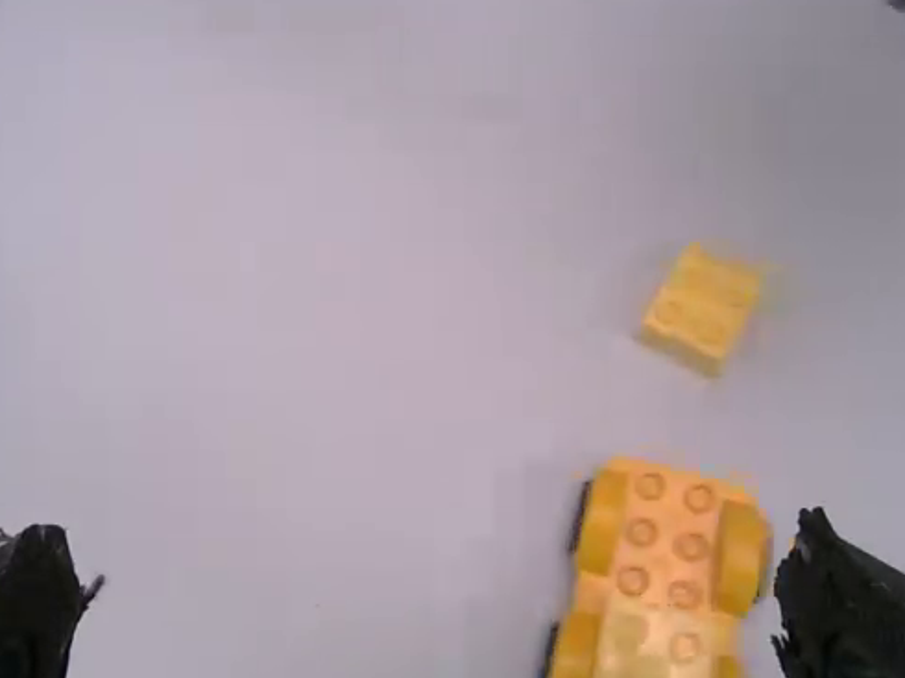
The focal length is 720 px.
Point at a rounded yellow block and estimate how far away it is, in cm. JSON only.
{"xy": [603, 518], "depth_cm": 23.0}
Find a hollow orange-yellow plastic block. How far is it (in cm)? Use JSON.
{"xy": [697, 314], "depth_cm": 26.7}
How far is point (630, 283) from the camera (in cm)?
30.0
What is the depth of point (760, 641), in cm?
23.9
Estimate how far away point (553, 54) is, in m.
0.36
